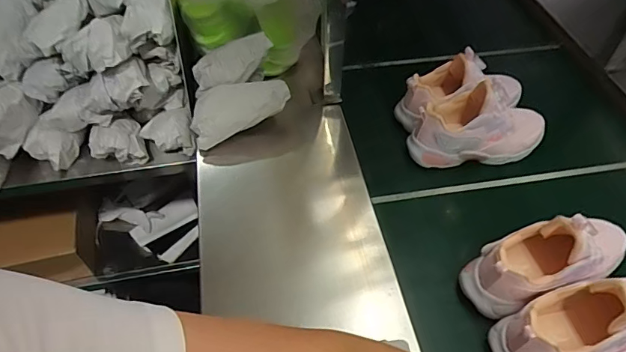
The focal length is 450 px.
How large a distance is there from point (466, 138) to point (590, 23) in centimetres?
81.5

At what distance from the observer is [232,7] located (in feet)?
2.46

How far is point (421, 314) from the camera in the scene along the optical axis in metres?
0.55

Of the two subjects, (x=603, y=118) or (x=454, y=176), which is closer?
(x=454, y=176)

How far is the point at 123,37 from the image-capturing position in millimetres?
676

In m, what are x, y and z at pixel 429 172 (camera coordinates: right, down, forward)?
(0.181, -0.005, 0.693)

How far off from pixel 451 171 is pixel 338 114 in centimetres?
22.0

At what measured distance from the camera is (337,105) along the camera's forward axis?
77.0 centimetres

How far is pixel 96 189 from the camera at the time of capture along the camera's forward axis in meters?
1.02

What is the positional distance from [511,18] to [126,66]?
863mm

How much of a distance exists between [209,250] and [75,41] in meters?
0.88

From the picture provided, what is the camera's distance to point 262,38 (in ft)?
2.27

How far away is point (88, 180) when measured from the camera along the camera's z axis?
72.6 centimetres

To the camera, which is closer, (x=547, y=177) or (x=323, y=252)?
(x=547, y=177)

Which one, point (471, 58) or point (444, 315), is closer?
point (444, 315)

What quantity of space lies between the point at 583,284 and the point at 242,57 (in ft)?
1.78

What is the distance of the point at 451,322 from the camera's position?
548 mm

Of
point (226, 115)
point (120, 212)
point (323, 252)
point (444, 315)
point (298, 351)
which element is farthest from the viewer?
point (323, 252)

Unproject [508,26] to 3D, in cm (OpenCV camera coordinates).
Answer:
(47.0, -35.9, 107.2)

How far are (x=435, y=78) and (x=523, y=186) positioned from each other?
0.22m

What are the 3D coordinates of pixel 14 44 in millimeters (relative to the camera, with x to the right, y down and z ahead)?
(-444, -196, 665)

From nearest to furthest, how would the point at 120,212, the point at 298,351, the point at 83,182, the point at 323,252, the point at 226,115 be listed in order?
the point at 298,351
the point at 226,115
the point at 83,182
the point at 120,212
the point at 323,252

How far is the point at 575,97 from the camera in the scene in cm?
102.4
